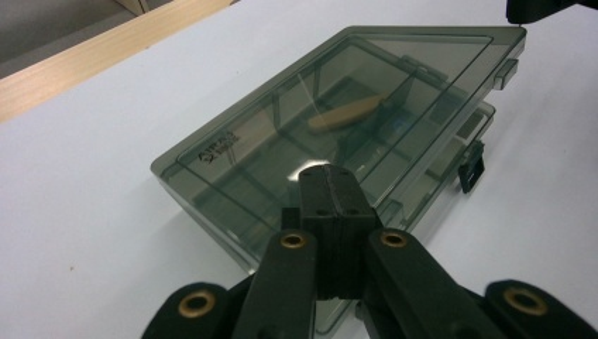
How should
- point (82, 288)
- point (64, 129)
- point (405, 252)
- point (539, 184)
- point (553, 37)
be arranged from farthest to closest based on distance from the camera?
1. point (553, 37)
2. point (64, 129)
3. point (539, 184)
4. point (82, 288)
5. point (405, 252)

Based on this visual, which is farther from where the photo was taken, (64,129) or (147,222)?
(64,129)

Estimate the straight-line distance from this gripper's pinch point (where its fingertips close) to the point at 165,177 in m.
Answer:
0.114

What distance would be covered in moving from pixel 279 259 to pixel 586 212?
0.859 ft

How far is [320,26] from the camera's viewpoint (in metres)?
0.346

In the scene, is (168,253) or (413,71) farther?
(413,71)

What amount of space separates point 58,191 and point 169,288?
0.392 ft

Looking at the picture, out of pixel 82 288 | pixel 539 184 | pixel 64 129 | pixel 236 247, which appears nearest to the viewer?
pixel 236 247

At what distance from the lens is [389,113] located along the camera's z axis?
246 mm

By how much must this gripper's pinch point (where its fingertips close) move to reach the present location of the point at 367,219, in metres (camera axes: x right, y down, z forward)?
(0.008, 0.006, -0.033)

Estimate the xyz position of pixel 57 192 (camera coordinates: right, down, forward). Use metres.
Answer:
(-0.179, 0.017, 0.224)

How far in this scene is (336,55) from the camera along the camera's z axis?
0.856 feet

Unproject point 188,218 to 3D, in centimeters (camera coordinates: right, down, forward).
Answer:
(-7.8, 3.4, 21.5)

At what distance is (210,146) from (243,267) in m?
0.082

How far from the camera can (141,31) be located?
37.2cm

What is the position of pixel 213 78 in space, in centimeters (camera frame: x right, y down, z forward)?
(-8.3, -8.8, 29.5)

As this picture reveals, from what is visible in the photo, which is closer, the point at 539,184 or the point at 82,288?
the point at 82,288

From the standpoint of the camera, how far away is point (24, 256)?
19.7cm

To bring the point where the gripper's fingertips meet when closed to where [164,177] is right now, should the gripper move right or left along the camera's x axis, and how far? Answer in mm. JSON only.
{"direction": "left", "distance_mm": 90}

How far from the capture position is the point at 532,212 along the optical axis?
0.719ft

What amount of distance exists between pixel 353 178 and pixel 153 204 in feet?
0.555

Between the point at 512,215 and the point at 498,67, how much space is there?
0.109 meters

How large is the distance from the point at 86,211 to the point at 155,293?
0.084 m

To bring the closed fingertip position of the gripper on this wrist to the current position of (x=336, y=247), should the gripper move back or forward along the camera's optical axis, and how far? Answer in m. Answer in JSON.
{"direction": "back", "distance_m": 0.032}

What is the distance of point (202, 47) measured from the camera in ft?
1.054

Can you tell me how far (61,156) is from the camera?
0.242 m

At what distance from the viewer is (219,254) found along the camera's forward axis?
201 millimetres
